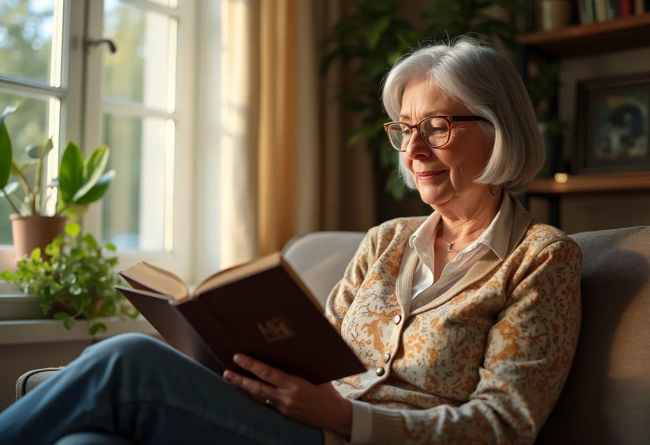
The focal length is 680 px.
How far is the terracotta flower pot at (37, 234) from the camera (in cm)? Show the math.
Edges: (10, 219), (66, 219)
True size ≈ 15.9 cm
Apparent size = 66 - 10 = 56 px
Distance = focal length · true size / apparent size = 680 · 15.9 / 56 = 193.1 cm
